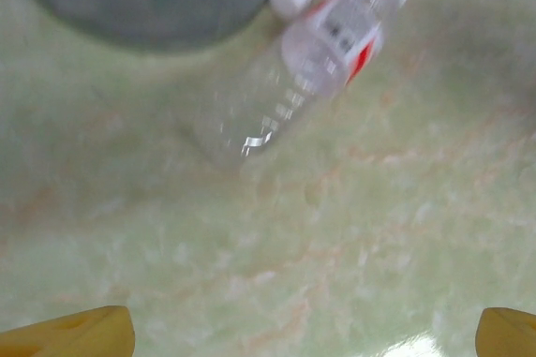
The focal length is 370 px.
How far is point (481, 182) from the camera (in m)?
0.35
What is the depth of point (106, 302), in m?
0.25
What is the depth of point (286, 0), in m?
0.29
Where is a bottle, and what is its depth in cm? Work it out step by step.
Location: (328, 45)
Edges: (281, 35), (332, 96)
Apparent size = √((332 − 281)² + (96 − 35)²) = 80 px
Physical size ≈ 6.1 cm
Distance = focal length × physical size ÷ apparent size = 370 × 6.1 ÷ 80 = 28.2 cm
